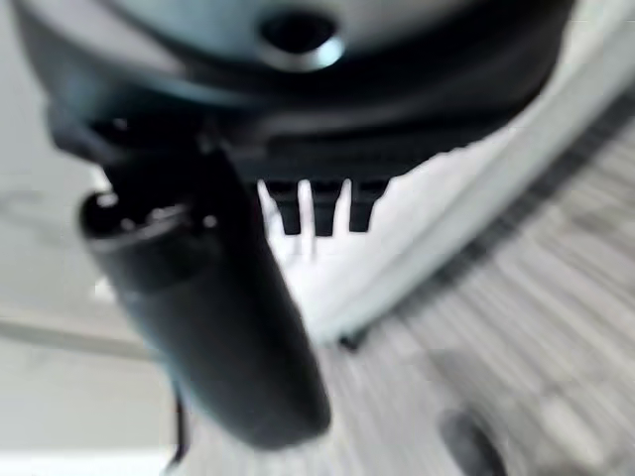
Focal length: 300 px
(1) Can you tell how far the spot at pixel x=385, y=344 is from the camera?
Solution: 84.2 centimeters.
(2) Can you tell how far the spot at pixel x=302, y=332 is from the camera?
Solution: 8.6 centimeters.
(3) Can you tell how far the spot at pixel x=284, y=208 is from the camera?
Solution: 12.9 centimeters.
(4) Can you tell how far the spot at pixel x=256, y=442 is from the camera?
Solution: 8.5 centimeters.
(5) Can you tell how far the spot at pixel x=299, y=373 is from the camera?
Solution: 8.2 centimeters.
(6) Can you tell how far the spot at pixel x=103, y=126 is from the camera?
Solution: 5.2 centimeters.
